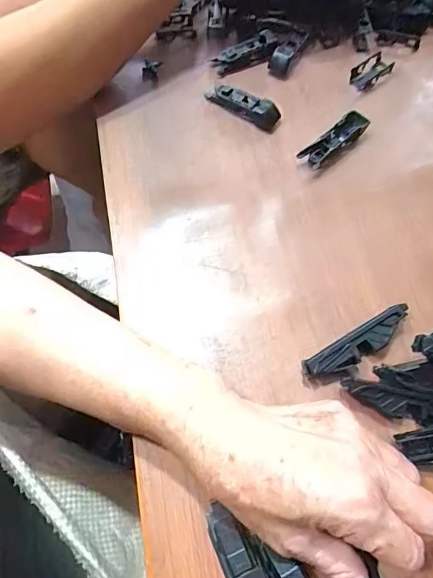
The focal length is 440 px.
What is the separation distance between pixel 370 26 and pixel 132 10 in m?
0.22

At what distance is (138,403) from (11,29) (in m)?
0.30

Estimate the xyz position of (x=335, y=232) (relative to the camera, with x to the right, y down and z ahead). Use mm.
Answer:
(91, -43, 338)

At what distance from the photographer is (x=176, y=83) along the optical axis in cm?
40.1

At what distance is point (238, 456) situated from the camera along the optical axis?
222 mm

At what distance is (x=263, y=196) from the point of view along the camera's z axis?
35.3cm

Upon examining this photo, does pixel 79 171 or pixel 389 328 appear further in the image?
pixel 79 171

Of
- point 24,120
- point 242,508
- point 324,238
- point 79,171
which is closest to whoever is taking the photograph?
point 242,508

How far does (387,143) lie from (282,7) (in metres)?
0.18

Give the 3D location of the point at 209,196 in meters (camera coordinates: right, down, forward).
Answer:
(-0.006, -0.074, 0.354)

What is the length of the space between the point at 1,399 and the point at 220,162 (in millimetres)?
291

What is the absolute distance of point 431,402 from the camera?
10.43 inches

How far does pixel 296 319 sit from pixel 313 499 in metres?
0.13

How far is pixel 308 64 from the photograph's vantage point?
0.41m

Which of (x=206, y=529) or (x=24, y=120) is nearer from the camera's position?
(x=206, y=529)

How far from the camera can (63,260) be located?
408 millimetres

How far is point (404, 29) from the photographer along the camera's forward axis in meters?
0.41

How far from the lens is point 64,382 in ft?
0.81

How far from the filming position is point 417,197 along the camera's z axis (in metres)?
0.35

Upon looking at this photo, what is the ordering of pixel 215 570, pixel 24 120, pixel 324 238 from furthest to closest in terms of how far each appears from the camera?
pixel 24 120 > pixel 324 238 > pixel 215 570

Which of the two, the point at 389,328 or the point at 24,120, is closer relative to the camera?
the point at 389,328

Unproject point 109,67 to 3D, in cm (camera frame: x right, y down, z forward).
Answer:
(-9.2, -19.0, 38.0)
